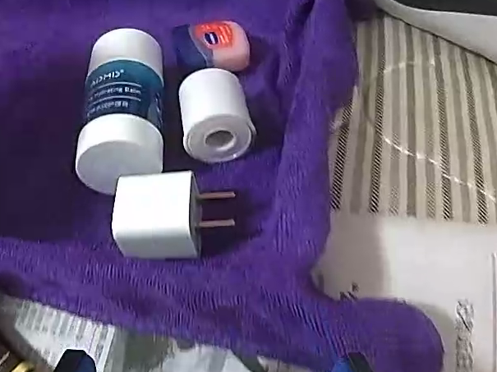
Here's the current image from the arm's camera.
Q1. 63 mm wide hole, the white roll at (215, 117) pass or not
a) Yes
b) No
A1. a

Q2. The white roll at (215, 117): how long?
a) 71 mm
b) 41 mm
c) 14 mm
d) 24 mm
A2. b

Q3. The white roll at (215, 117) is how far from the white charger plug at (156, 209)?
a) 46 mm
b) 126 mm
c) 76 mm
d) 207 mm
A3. a

